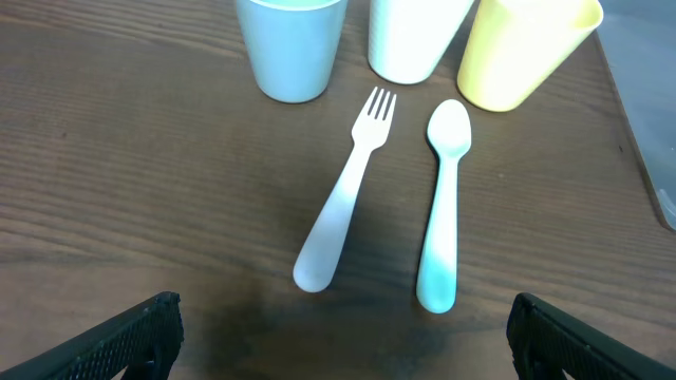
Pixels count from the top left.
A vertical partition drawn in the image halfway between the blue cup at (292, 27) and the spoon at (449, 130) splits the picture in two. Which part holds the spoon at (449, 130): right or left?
right
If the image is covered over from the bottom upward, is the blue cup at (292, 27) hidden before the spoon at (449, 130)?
no
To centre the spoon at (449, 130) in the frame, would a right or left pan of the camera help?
right
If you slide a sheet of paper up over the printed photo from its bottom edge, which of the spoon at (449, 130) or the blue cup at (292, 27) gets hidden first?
the spoon
